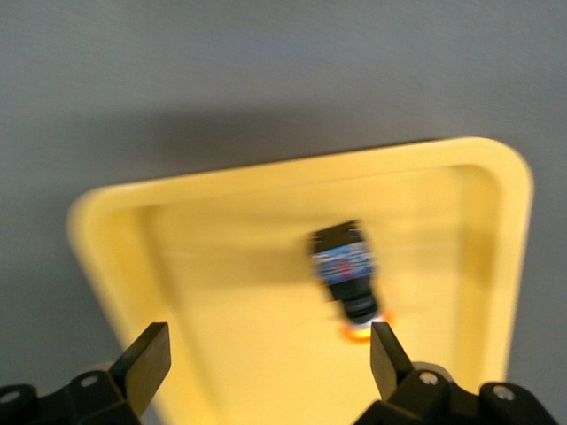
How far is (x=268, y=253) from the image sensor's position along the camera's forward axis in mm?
243

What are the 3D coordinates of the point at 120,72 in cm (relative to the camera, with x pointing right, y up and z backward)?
(-9.7, 8.3, -19.8)

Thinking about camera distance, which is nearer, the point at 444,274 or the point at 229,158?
the point at 229,158

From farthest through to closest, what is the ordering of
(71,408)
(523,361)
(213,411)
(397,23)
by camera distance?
(213,411) > (523,361) > (397,23) > (71,408)

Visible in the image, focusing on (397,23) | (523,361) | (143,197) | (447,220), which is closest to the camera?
(397,23)

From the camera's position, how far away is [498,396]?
0.093m

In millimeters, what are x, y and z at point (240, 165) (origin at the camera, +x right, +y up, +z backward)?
(-29, 31, -217)

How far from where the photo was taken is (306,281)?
252mm

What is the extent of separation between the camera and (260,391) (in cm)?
30.6

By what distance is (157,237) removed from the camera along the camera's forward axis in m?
0.240

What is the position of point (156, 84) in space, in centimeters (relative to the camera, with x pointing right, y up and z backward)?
(-7.6, 7.6, -20.0)

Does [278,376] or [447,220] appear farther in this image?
[278,376]

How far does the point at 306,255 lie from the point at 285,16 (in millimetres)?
148

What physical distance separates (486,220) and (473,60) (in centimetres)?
9.3

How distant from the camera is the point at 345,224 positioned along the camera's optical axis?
0.226 metres

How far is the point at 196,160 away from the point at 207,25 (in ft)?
0.255

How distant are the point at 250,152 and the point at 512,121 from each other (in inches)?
6.12

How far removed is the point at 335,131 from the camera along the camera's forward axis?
0.205 meters

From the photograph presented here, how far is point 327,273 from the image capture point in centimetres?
21.2

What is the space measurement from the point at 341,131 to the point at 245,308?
5.94 inches

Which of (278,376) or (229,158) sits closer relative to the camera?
(229,158)

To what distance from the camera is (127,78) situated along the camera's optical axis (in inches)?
7.86

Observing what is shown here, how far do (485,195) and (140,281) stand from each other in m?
0.231
